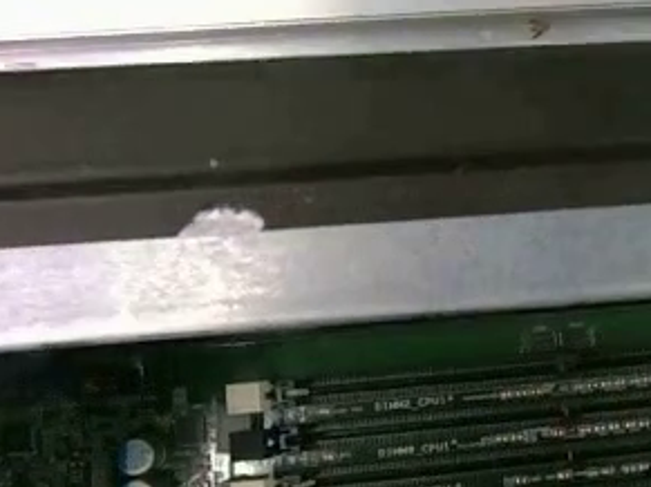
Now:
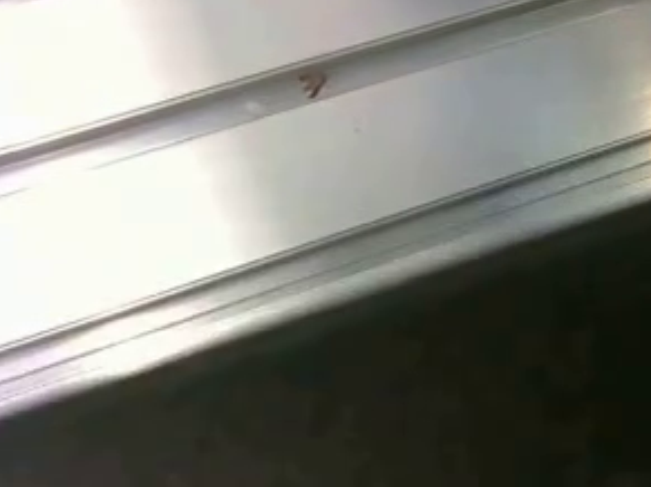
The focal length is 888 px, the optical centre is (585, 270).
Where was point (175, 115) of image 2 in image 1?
[429, 24]
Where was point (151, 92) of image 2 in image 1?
[414, 3]
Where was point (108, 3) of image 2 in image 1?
out of view
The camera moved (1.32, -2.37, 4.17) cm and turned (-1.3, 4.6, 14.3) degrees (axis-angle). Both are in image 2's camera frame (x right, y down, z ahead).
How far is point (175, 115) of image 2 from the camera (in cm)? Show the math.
In image 1: (429, 24)
Lens distortion: small
Without the rotation = (429, 24) rotated by (1.3, -4.6, -14.3) degrees = (293, 54)
Parallax in x = 293 - 175 = 118 px
Pixels from centre = 293 - 585 = -292 px
Depth = (focal length · move right - pixels from centre · move ahead) / parallax = (888 · 1.32 - (-292) · 4.17) / 118 = (1172.16 - (-1217.64)) / 118 = 2389.8 / 118 = 20.3 cm
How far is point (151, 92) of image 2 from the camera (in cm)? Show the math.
In image 1: (414, 3)
Lens distortion: small
Without the rotation = (414, 3) rotated by (1.3, -4.6, -14.3) degrees = (273, 36)
Parallax in x = 273 - 151 = 122 px
Pixels from centre = 273 - 585 = -312 px
Depth = (focal length · move right - pixels from centre · move ahead) / parallax = (888 · 1.32 - (-312) · 4.17) / 122 = (1172.16 - (-1301.04)) / 122 = 2473.2 / 122 = 20.3 cm
